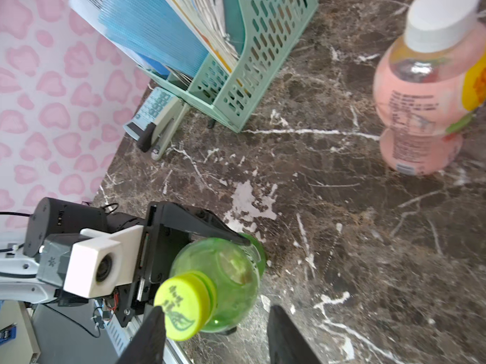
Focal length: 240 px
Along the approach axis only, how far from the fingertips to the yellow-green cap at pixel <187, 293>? About 0.027 m
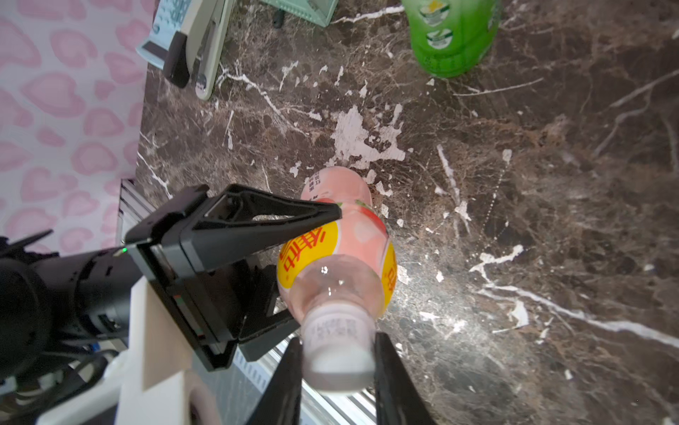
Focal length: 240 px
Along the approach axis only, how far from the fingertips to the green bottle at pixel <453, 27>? About 0.136 m
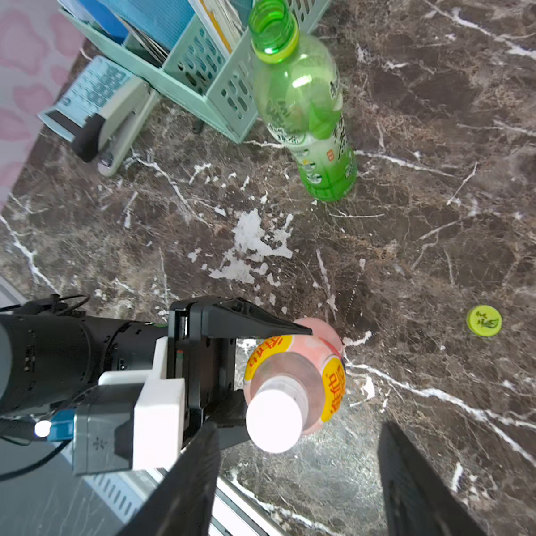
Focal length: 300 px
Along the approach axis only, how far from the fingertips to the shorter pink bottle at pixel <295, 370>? About 0.077 m
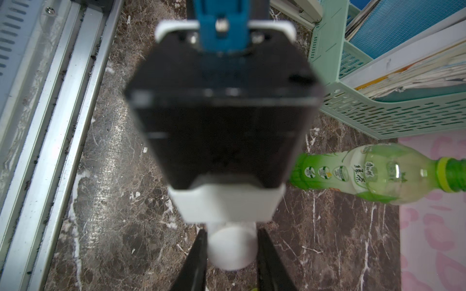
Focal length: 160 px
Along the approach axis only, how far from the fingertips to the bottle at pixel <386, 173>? About 0.083 m
